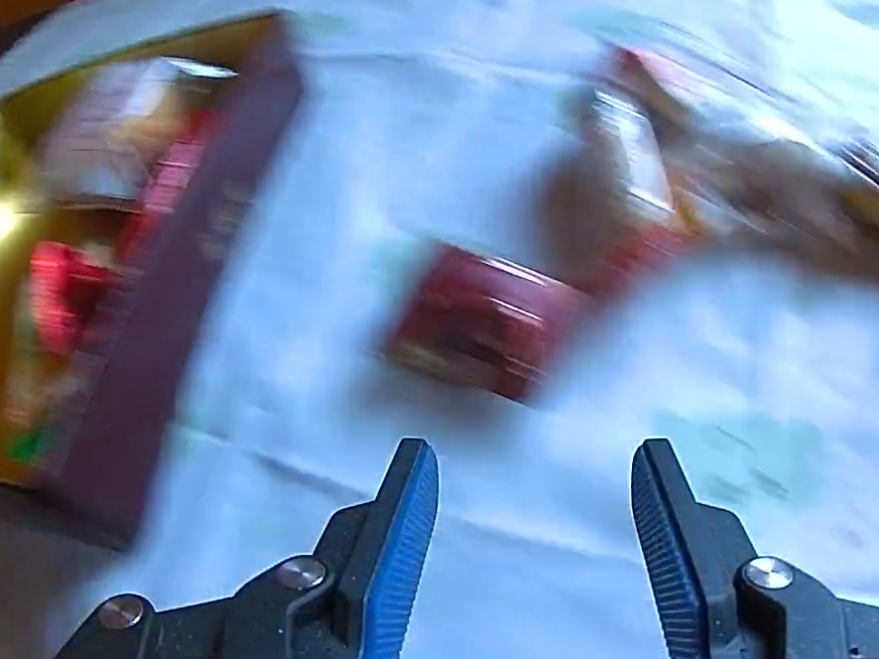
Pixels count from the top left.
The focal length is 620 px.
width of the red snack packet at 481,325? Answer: about 5.0 cm
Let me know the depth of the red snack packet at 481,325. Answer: about 19.0 cm
